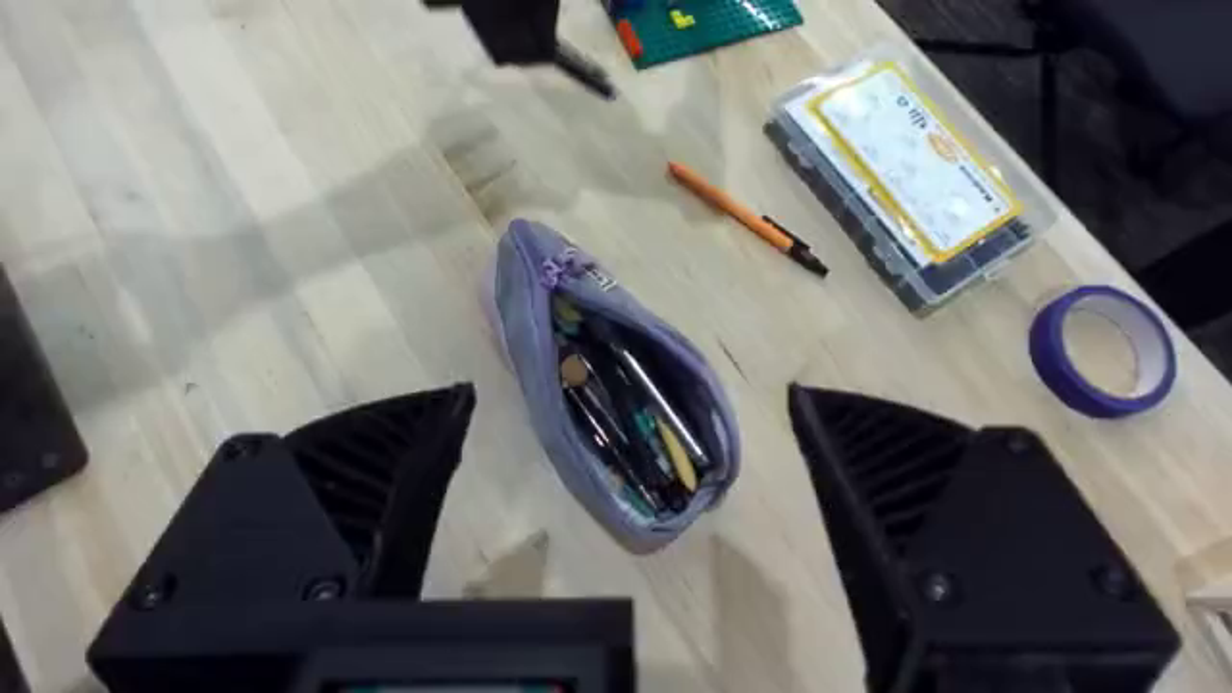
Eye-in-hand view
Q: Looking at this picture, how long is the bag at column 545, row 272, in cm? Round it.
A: 20 cm
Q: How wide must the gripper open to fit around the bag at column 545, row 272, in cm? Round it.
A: 10 cm
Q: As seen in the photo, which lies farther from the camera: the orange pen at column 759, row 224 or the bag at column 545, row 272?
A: the orange pen
